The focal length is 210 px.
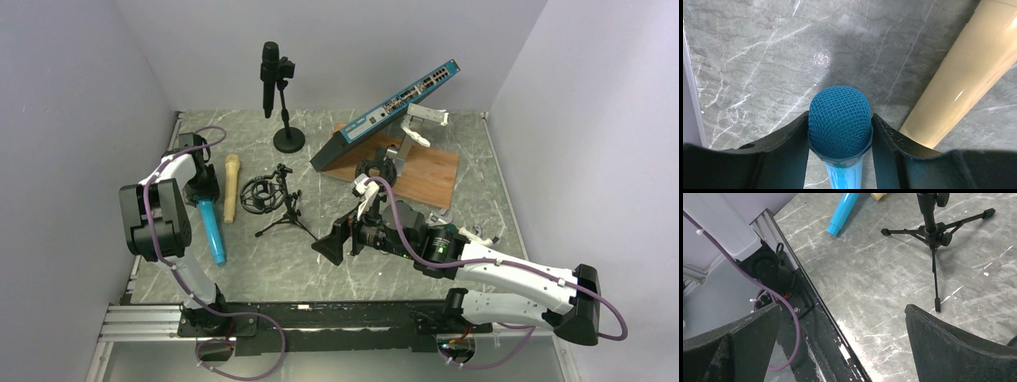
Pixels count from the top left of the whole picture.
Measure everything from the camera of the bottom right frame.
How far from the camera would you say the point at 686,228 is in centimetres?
58.1

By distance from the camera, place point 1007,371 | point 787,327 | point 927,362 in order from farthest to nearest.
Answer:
point 787,327, point 927,362, point 1007,371

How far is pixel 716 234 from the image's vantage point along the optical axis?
32.5 centimetres

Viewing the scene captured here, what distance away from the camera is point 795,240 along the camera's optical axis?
55.6 centimetres

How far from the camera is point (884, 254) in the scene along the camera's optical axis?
0.43 m

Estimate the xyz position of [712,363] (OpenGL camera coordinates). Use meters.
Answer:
(-0.051, -0.028, -0.079)

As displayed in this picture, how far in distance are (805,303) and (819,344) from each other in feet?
0.31

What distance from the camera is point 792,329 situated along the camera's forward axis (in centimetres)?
45.9

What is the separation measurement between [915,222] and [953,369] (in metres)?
0.39

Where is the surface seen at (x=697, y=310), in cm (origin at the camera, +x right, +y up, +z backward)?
(-45.1, -6.9, -62.5)

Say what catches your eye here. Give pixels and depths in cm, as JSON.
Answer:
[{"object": "tripod", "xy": [932, 228], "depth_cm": 31.2}]

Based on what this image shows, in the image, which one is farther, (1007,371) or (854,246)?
(854,246)

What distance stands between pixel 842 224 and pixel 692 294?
539mm

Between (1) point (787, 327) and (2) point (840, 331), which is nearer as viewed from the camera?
(2) point (840, 331)

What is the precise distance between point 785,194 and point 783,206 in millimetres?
39

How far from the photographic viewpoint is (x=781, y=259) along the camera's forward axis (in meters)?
0.53

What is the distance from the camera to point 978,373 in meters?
0.06

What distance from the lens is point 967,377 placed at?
70mm
